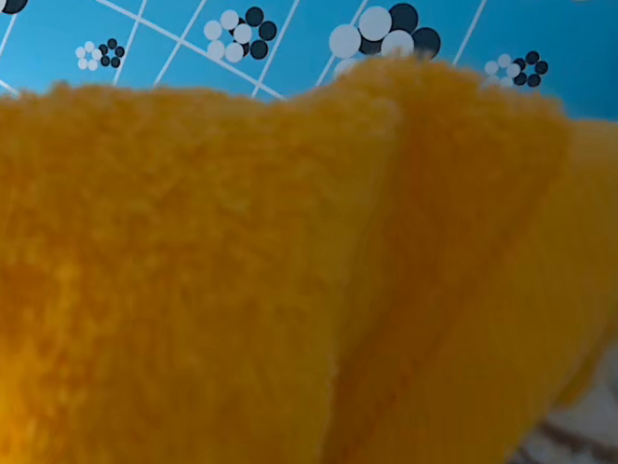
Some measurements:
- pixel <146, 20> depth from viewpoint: 71.7 cm
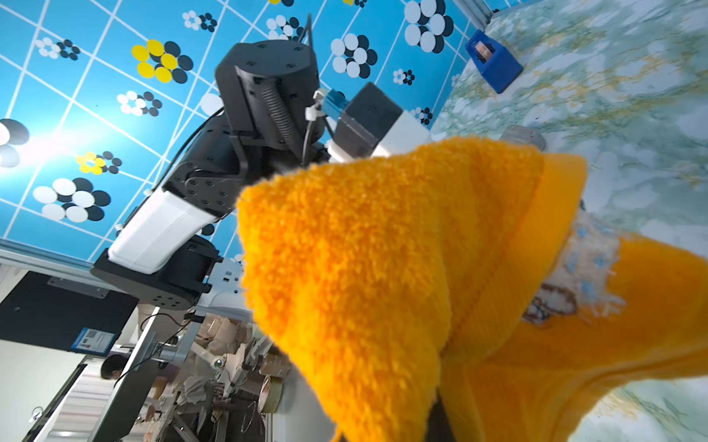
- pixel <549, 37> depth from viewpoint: 48.0 cm
